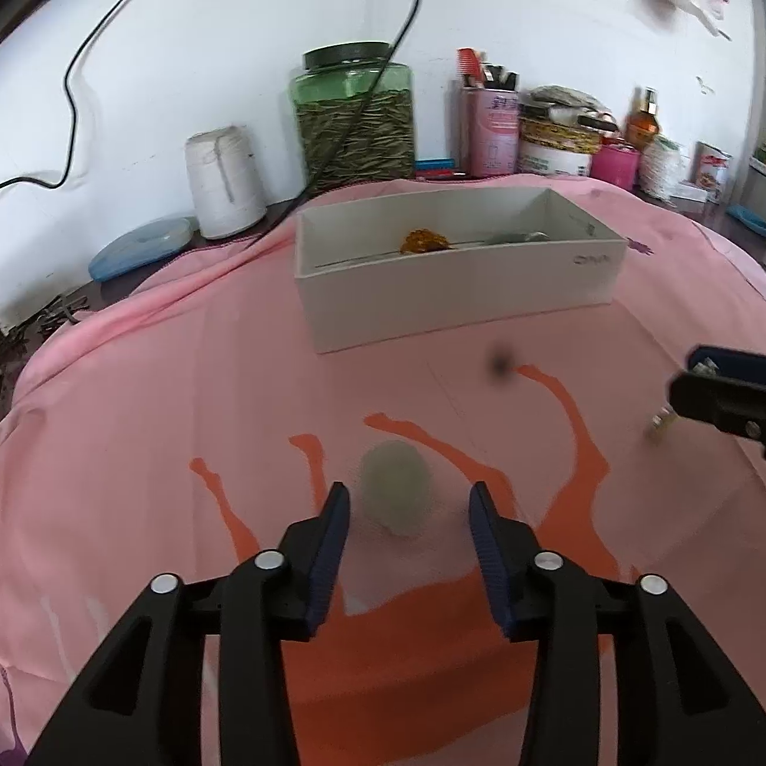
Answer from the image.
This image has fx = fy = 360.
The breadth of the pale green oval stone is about 33 mm.
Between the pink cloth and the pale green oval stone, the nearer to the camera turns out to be the pale green oval stone.
